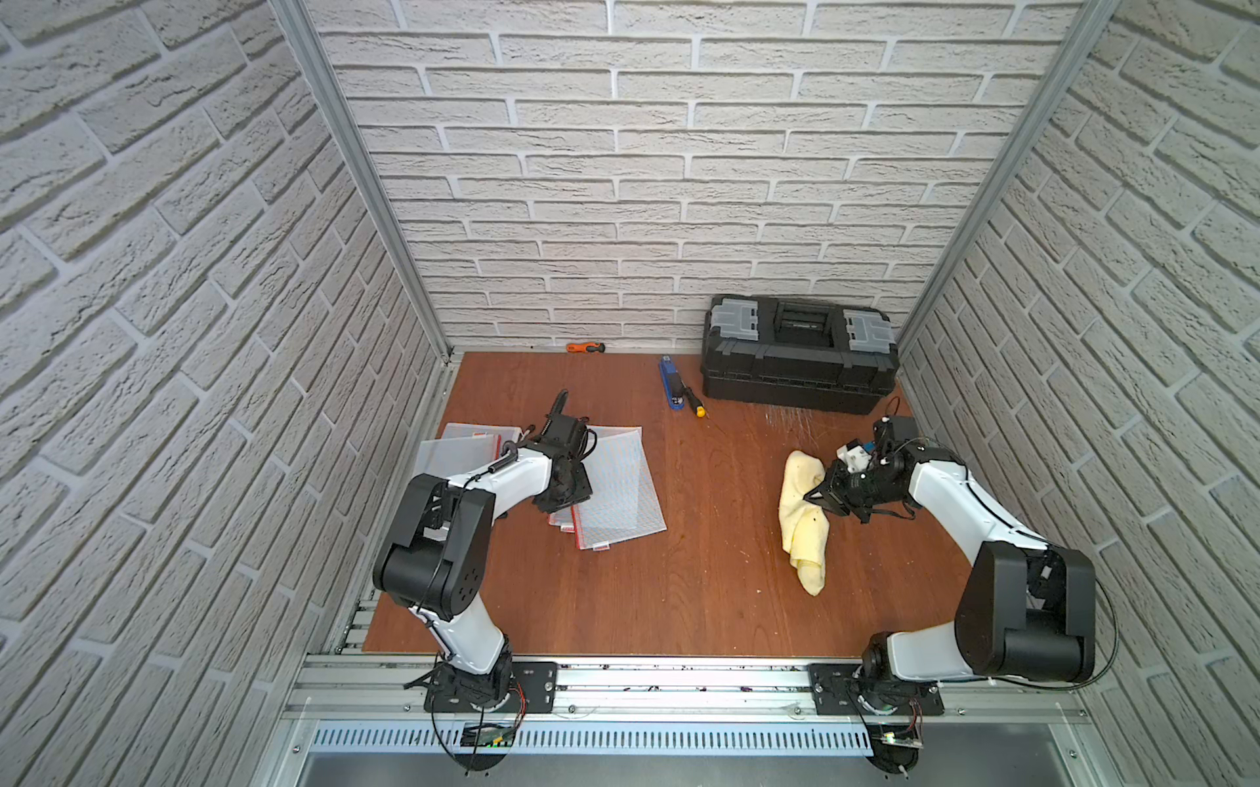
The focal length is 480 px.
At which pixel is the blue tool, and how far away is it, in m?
(675, 391), 1.091 m
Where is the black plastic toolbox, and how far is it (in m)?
(823, 360), 0.987 m
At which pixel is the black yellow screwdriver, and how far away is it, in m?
(699, 410), 1.087 m
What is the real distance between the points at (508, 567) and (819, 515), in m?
0.570
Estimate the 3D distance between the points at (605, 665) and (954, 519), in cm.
57.3
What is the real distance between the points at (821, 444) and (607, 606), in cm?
57.4
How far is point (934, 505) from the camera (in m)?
0.591
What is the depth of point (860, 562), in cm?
89.3
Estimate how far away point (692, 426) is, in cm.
108.7
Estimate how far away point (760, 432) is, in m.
1.079
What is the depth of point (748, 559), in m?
0.895
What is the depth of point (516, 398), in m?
1.136
